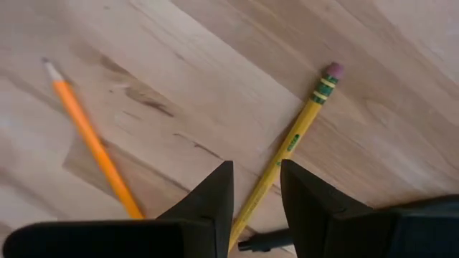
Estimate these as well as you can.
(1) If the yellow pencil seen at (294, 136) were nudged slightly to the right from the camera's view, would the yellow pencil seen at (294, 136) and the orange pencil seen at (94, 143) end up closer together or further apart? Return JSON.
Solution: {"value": "further apart"}
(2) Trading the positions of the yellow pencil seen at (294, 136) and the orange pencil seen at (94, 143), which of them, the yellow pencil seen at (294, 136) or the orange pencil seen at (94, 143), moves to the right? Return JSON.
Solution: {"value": "the orange pencil"}
